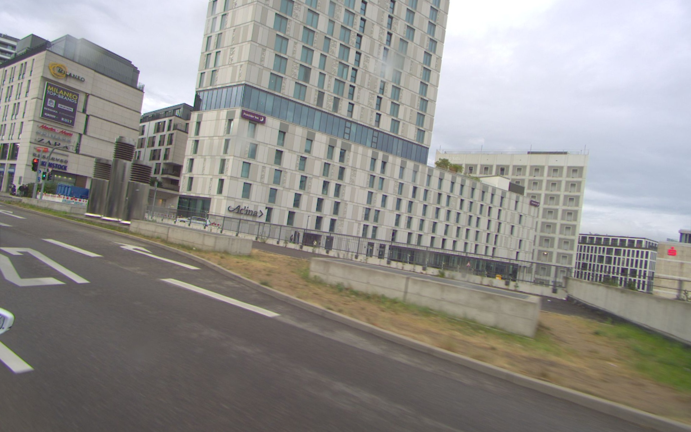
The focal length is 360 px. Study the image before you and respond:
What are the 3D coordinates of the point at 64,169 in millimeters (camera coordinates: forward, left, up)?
(56259, 44788, 8500)

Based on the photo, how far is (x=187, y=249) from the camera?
12.7 m

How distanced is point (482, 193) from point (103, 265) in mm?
80779

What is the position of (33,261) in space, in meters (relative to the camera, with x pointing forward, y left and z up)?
(7.26, 6.41, -0.70)

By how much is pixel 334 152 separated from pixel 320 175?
4.65 meters

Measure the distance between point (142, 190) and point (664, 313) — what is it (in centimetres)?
1921

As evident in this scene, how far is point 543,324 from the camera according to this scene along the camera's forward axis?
8252 millimetres

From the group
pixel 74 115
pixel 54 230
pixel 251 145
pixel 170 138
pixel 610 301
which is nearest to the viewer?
pixel 610 301

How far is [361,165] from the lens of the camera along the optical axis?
6238cm

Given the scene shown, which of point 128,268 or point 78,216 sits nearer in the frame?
point 128,268

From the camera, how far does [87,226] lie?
15.3 meters

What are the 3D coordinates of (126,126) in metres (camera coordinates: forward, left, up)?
(63.69, 39.46, 17.10)

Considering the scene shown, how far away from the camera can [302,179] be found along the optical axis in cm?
5686

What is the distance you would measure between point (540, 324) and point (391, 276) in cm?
359

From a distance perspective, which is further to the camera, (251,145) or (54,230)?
(251,145)

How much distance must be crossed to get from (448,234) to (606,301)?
63.3 m

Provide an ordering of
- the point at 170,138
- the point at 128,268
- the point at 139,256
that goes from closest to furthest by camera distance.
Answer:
the point at 128,268 < the point at 139,256 < the point at 170,138

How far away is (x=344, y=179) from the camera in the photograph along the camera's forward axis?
60762mm

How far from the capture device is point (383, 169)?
65.4m

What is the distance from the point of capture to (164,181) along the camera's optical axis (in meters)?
75.1

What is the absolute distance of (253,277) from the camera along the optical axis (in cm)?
896

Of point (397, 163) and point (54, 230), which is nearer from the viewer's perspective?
point (54, 230)

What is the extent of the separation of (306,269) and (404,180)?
190 feet
